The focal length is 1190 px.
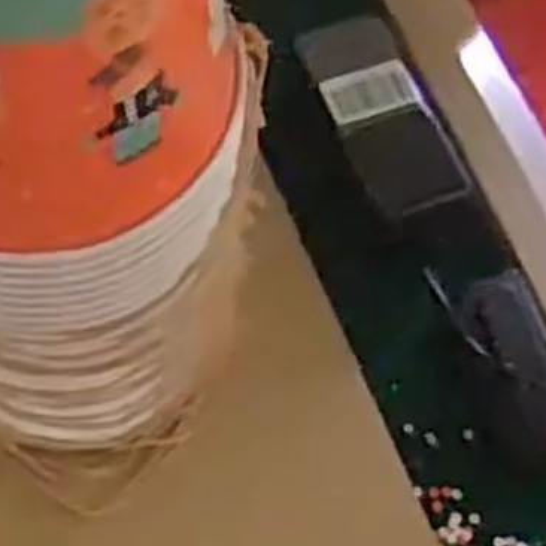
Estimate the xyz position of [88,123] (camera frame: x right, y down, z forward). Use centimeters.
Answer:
(-6.0, -4.9, 39.0)

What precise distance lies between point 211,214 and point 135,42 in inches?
4.75

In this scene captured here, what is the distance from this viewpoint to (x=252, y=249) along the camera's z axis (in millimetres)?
622

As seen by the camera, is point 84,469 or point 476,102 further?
point 476,102

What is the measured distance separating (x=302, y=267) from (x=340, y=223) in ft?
0.17

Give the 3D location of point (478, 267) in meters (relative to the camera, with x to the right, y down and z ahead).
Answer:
(0.111, -0.002, 0.653)

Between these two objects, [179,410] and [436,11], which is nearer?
[179,410]

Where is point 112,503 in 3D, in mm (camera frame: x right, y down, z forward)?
(-83, 119, 607)

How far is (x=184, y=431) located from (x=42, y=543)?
0.09 metres

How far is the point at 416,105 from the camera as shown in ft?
2.19

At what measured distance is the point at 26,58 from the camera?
0.37 m

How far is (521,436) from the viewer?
62.5cm

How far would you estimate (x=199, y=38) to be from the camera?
410 millimetres

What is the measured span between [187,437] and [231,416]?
1.01 inches

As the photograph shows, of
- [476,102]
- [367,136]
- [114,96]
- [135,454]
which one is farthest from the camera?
[476,102]

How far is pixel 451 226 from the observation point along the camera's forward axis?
0.66 m

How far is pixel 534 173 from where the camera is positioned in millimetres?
714

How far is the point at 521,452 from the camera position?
62.5cm

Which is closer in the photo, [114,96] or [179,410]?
[114,96]

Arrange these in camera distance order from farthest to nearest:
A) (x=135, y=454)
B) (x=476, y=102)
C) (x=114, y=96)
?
(x=476, y=102)
(x=135, y=454)
(x=114, y=96)

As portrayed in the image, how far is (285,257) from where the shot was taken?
0.63 m

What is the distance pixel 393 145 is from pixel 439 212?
4.6 centimetres

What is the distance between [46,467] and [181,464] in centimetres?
7.0
